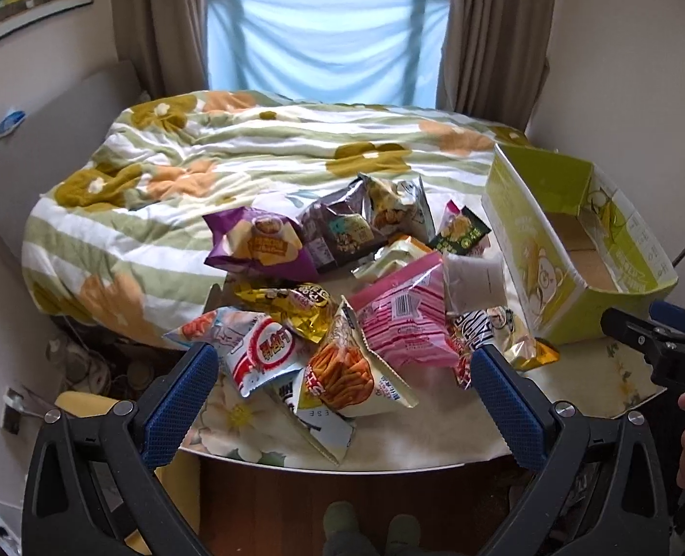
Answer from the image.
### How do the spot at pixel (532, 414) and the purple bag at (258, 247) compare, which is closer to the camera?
The spot at pixel (532, 414)

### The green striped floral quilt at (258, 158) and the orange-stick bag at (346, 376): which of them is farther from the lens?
The green striped floral quilt

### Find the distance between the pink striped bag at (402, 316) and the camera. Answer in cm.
27.3 cm

